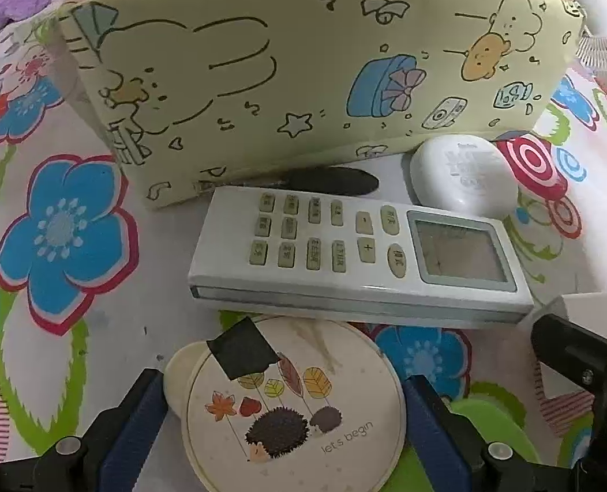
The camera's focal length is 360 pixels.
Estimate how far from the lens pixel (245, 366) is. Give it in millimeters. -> Somewhere near 109 millimeters.
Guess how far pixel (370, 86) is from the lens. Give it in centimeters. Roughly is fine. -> 11 centimeters from the camera.
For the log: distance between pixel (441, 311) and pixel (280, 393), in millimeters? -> My estimate is 59 millimeters.
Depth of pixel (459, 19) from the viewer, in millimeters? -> Somewhere near 89 millimeters.
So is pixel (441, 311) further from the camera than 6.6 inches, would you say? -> No
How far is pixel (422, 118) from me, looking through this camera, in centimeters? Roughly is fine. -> Roughly 13 centimeters from the viewpoint.
